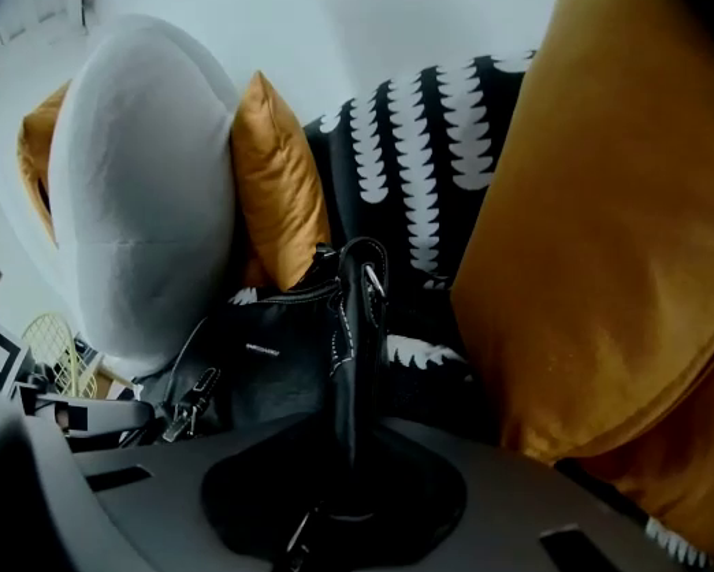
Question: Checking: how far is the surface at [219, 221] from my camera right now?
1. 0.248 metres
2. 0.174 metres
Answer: 1

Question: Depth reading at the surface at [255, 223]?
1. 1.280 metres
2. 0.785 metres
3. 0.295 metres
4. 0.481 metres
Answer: 3

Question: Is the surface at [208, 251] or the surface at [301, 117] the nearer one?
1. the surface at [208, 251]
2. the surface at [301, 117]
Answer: 1

